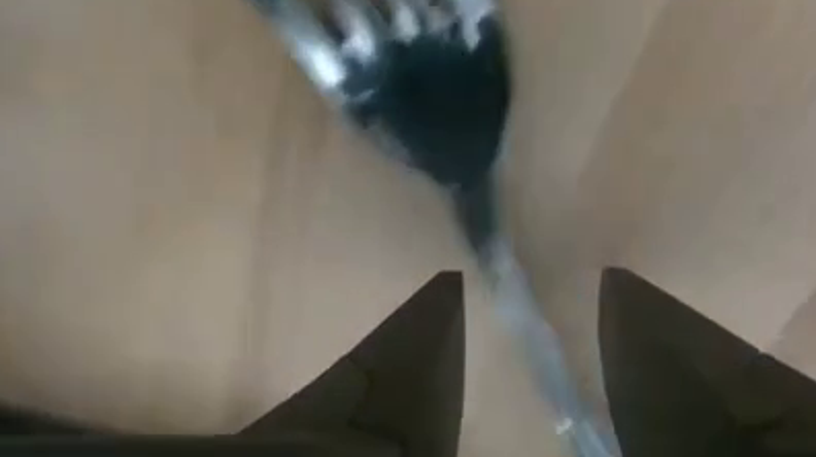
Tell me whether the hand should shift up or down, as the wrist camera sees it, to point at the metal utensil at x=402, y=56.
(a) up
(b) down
(a) up
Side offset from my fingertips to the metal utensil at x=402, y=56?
0.020 m to the left.
